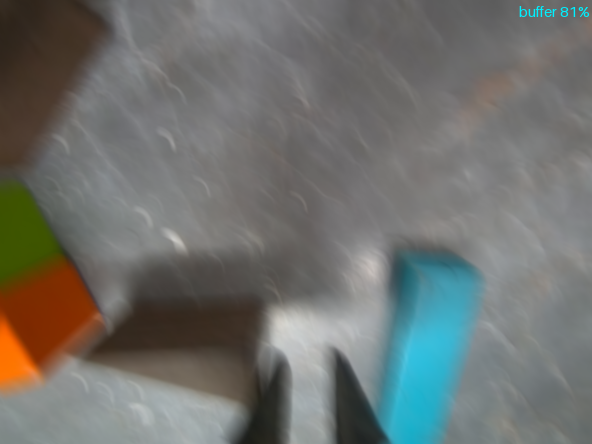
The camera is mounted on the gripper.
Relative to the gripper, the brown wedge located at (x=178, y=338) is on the left.
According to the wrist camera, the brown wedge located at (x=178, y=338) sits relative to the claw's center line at 13 mm up.
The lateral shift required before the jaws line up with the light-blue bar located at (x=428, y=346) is 49 mm right.
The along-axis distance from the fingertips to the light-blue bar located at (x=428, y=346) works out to 12 mm.
